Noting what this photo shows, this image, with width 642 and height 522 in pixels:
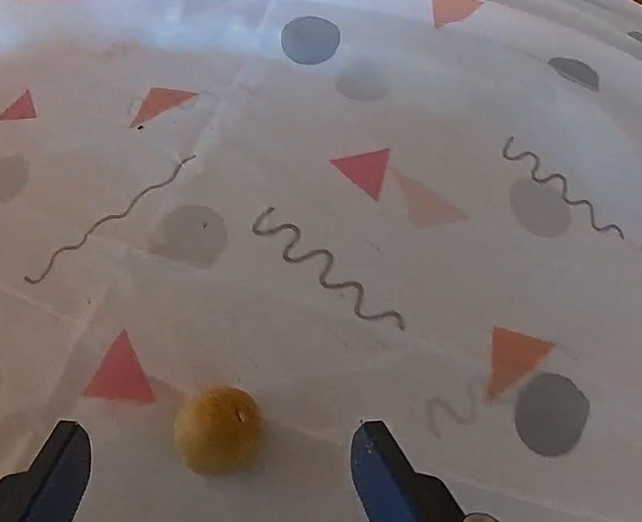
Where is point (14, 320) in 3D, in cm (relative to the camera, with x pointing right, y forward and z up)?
(-11.6, 15.7, -2.2)

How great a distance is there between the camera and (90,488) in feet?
0.425

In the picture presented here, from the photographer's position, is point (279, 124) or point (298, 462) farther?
point (279, 124)

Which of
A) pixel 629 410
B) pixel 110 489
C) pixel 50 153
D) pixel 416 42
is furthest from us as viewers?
pixel 416 42

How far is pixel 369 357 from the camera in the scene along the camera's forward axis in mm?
160

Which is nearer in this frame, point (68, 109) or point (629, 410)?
point (629, 410)

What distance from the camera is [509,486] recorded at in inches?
5.48

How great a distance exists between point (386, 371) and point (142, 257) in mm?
99

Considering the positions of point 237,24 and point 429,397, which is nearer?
point 429,397

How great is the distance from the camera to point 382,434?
10.7 cm

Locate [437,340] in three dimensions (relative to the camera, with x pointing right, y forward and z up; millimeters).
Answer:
(41, 164, -27)

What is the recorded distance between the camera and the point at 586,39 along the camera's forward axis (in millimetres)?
207

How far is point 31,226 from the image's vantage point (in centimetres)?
17.9

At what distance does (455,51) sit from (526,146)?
0.059 meters

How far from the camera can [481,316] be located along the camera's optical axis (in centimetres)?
16.9

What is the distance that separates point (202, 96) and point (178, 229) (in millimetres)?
77

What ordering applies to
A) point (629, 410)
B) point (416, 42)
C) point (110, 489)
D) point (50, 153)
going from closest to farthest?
point (110, 489)
point (629, 410)
point (50, 153)
point (416, 42)

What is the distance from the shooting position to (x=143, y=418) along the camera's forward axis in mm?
144

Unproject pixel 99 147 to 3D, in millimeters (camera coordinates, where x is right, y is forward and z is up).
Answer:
(-100, 203, 54)

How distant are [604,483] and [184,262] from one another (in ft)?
0.581

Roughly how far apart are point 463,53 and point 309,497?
21.0cm

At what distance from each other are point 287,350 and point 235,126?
107mm

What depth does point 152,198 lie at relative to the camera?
0.189 m
